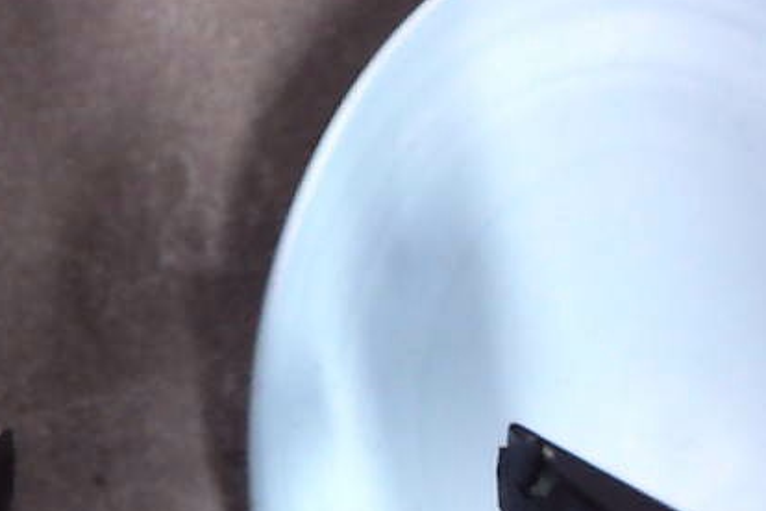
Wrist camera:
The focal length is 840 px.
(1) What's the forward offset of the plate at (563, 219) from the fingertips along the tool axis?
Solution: around 2.4 inches
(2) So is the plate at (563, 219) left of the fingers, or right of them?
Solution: right
